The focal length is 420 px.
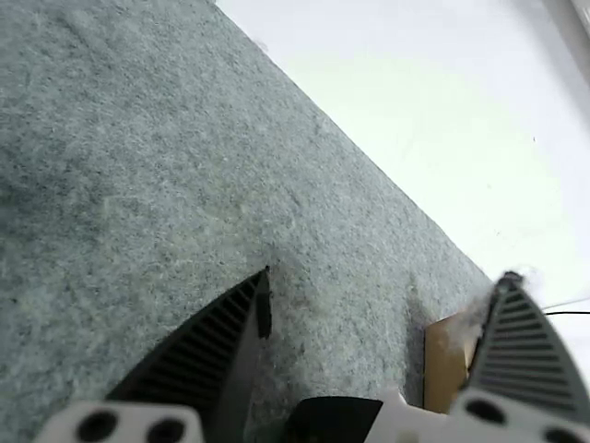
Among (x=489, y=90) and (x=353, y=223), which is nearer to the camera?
(x=353, y=223)

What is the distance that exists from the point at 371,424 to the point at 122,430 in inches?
4.81

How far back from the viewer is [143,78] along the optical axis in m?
0.27

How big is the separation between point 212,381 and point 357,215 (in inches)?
12.94

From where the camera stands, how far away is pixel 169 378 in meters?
0.09

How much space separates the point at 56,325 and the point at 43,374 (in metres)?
0.02

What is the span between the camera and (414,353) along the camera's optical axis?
0.36 metres

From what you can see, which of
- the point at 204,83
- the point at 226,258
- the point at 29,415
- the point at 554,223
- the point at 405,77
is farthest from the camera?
the point at 554,223

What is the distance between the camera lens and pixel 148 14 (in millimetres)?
310

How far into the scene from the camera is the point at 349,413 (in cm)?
17.7

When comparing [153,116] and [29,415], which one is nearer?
[29,415]

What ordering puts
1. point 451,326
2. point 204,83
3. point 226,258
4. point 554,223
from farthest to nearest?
point 554,223 > point 451,326 > point 204,83 > point 226,258

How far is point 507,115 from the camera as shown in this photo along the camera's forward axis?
44.8cm

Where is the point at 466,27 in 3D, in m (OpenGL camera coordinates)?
(0.161, 0.182, -0.389)

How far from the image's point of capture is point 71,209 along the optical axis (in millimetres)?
195

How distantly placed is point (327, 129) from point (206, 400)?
0.39 meters

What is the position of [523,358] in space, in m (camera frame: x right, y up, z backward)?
(0.050, -0.030, -0.091)

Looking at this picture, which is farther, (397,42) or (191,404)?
(397,42)

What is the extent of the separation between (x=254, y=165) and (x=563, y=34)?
319 mm

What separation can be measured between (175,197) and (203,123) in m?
0.08

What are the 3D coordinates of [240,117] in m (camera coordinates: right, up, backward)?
(-0.043, 0.085, -0.335)

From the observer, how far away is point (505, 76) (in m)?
0.42

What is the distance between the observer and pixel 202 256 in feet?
0.78
